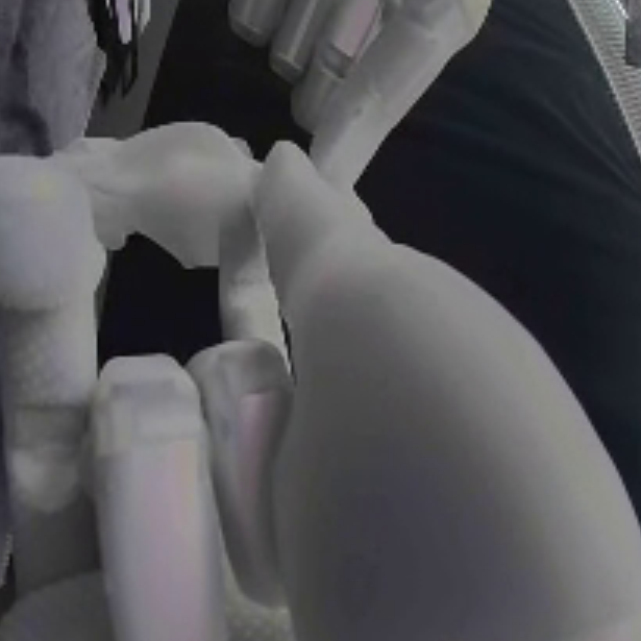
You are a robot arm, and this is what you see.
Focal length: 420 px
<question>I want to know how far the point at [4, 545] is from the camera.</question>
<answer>About 17.9cm.</answer>
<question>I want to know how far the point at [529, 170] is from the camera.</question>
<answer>About 108.7cm.</answer>
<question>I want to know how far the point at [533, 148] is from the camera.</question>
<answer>About 112.0cm.</answer>
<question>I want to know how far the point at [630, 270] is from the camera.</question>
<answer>About 106.9cm.</answer>
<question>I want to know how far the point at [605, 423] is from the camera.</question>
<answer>About 91.7cm.</answer>
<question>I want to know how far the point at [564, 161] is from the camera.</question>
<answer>About 113.7cm.</answer>
